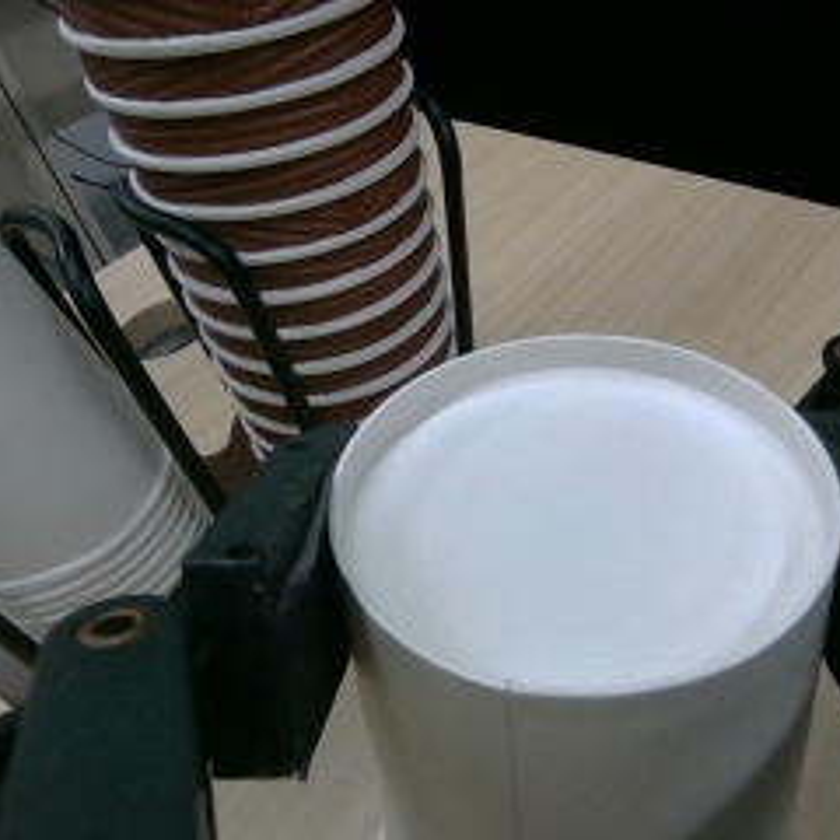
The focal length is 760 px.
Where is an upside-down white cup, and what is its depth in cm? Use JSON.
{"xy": [586, 526], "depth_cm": 8.0}
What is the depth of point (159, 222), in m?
0.201
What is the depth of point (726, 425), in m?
0.090
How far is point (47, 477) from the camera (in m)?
0.199
